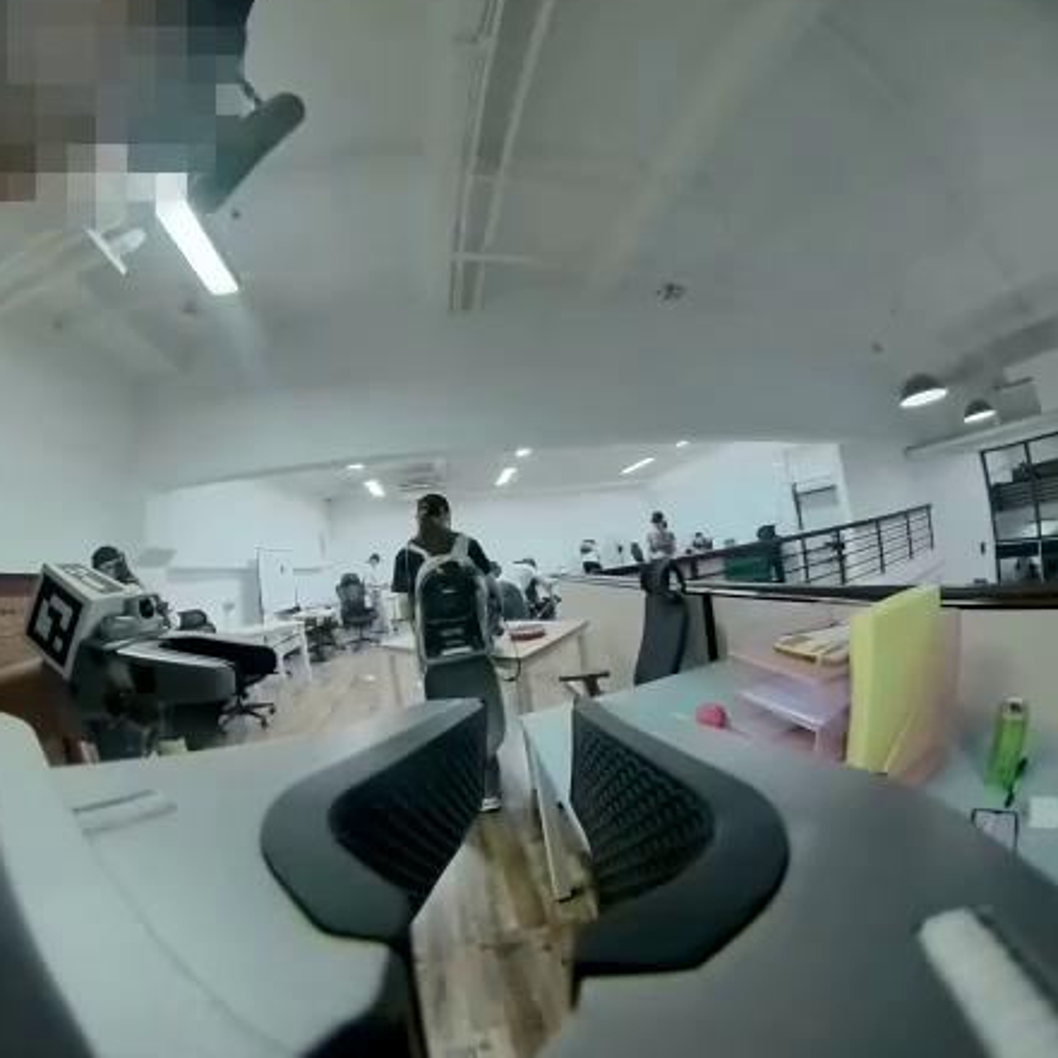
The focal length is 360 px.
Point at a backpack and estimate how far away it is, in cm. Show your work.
Position in the image: (452, 593)
Opposite edges: (447, 553), (456, 661)
Apparent span = √((456 − 447)² + (661 − 553)²) = 108 px
Actual span ≈ 45.4 cm
Depth = focal length × actual span ÷ apparent span = 360 × 45.4 ÷ 108 = 151.3 cm
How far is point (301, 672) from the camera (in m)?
4.21
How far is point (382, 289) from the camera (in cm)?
246.1
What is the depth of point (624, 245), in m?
2.35
